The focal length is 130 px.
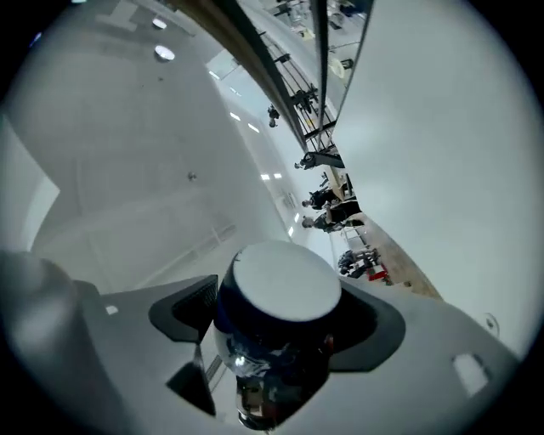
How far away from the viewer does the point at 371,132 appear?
306mm

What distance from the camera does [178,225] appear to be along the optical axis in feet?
6.848

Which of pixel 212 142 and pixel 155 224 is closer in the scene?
pixel 155 224

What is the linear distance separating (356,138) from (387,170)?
0.696 feet

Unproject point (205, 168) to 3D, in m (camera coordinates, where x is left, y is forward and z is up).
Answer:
(1.667, 2.912, 1.178)

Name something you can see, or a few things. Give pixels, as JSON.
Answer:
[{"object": "cup", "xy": [280, 293]}]

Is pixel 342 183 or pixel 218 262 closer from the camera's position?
pixel 342 183

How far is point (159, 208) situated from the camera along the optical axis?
185.2 cm

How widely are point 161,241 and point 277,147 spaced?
690.7cm

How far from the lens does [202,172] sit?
2.928 m

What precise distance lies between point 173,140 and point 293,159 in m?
5.758

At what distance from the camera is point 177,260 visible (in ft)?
5.992

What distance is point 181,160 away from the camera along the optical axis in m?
2.561

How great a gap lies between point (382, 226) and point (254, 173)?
8.749 feet

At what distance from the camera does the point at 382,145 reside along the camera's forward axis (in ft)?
0.942

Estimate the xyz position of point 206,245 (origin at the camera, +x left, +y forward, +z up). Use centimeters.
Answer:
(135.8, 245.5, -63.5)

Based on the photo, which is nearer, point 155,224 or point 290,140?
point 155,224

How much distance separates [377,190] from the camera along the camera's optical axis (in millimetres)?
457
